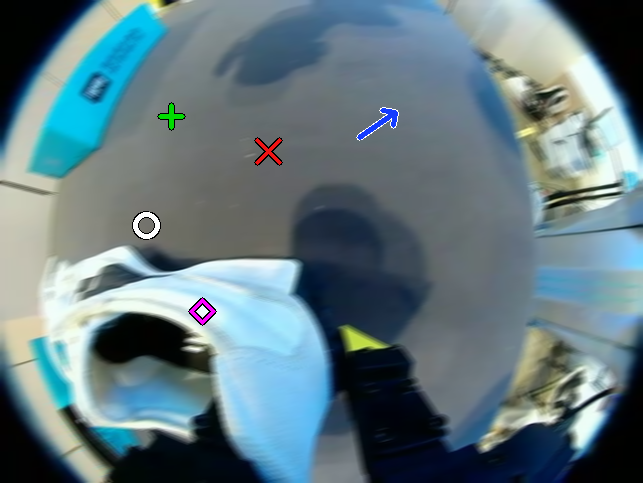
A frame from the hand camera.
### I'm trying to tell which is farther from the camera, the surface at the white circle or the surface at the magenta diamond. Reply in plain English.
That's the surface at the white circle.

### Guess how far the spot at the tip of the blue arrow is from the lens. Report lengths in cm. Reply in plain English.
It's 15.9 centimeters away.

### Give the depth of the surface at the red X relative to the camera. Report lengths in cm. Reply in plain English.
The surface at the red X sits about 16.3 centimeters away.

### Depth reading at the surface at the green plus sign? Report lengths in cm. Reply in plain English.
Around 17.0 centimeters.

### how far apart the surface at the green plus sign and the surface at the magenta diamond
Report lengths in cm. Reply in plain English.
Just about 24.6 centimeters.

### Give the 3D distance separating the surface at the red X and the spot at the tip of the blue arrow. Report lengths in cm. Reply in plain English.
My estimate is 12.1 centimeters.

